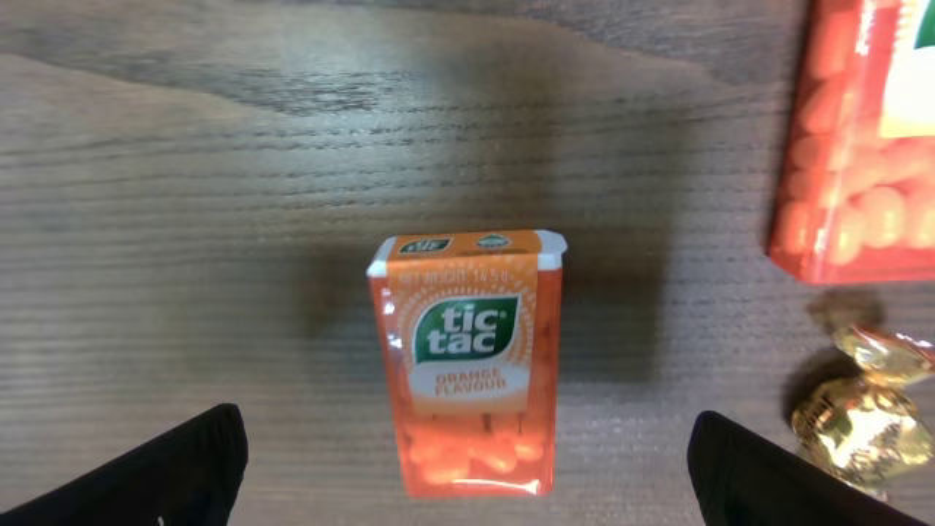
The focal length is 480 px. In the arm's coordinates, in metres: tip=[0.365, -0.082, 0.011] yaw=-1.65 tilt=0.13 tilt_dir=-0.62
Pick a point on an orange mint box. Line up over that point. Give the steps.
Orange mint box: pixel (468, 371)
Spot straight below the gripper: (458, 416)
Offset right in the picture ≈ 0.002 m
Offset up in the picture ≈ 0.012 m
Picture right, in the arm's axes = (cos(yaw), sin(yaw)) = (cos(-1.65), sin(-1.65)) = (-0.079, -0.997)
Picture up, in the arm's axes = (-sin(yaw), cos(yaw)) = (0.997, -0.079)
Move = offset right × picture right + offset up × picture up = 0.002 × (-0.079, -0.997) + 0.012 × (0.997, -0.079) = (0.012, -0.003) m
Target = tip + move = (0.365, -0.082) + (0.012, -0.003) = (0.377, -0.085) m
Length of the move = √(0.012² + (-0.003)²) = 0.012 m
Lined up to begin with (within 0.02 m)? 0.012 < 0.02, so yes
